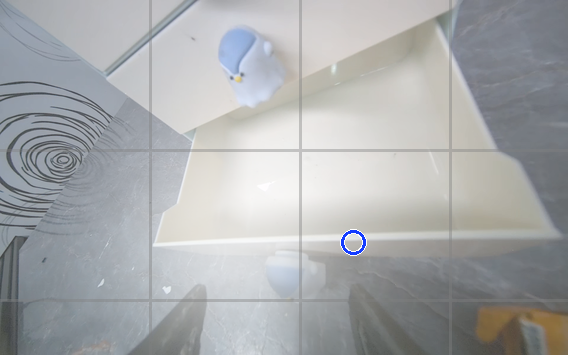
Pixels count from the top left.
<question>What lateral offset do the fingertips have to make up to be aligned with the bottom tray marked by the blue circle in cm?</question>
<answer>Right 2.8 cm</answer>
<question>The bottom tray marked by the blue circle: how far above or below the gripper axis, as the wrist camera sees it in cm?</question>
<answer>Up 3.3 cm</answer>
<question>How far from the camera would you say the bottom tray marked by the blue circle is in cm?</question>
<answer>Around 7.5 cm</answer>
